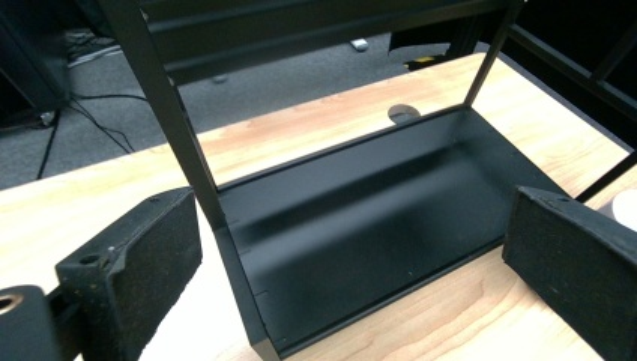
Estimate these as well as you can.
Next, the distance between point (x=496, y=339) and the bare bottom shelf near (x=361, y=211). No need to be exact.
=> The vector from point (x=496, y=339) to the bare bottom shelf near (x=361, y=211) has a length of 0.17 m.
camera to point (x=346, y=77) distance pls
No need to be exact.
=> Looking through the camera, point (x=346, y=77) is about 1.69 m away.
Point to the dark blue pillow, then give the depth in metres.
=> I don't see any dark blue pillow in this image.
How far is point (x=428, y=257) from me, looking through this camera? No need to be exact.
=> Measured from the camera, point (x=428, y=257) is 0.32 m away.
